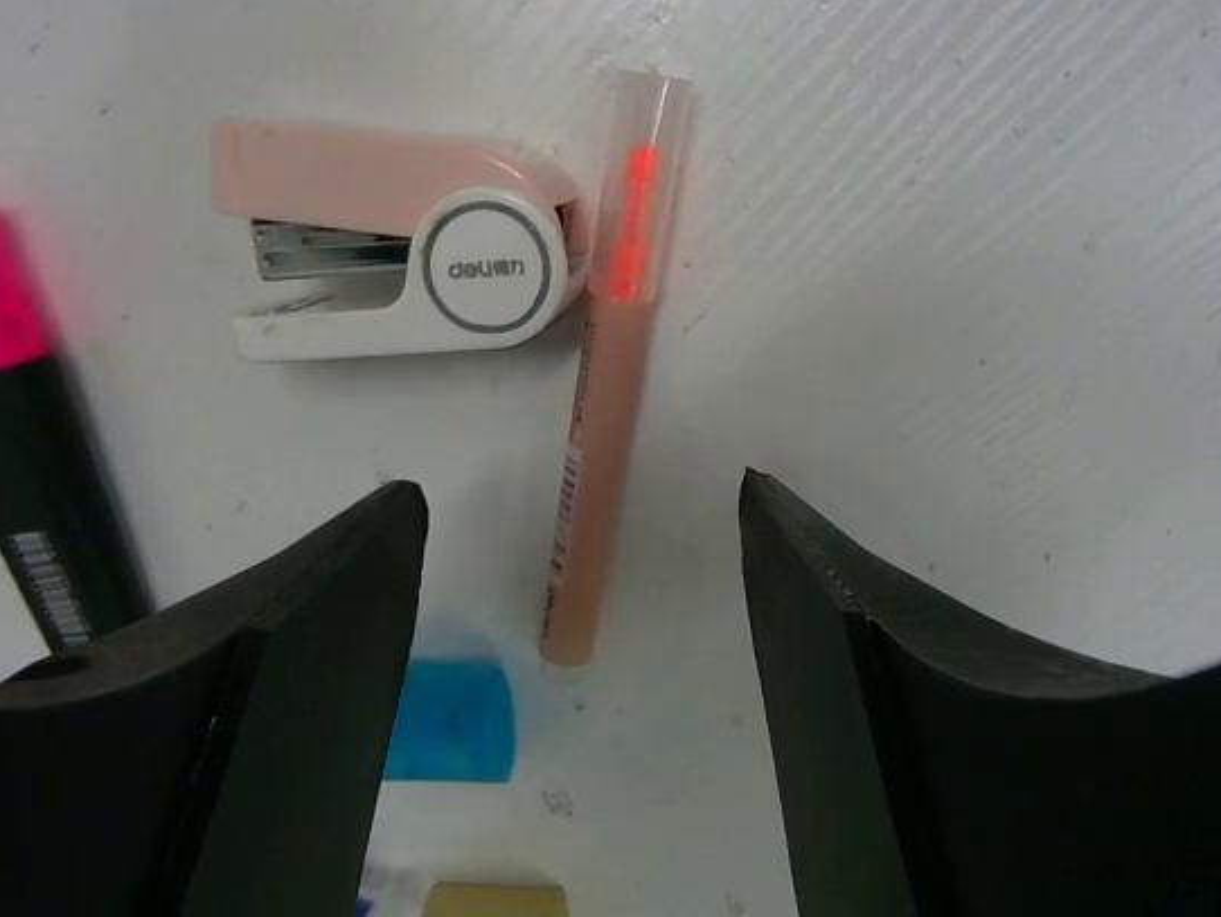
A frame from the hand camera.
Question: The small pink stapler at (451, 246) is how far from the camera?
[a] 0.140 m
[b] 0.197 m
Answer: a

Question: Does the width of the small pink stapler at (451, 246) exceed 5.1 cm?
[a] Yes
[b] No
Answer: b

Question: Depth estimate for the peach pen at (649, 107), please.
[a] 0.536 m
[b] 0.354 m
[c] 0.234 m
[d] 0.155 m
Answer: d

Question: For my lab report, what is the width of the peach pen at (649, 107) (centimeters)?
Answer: 1.2 cm.

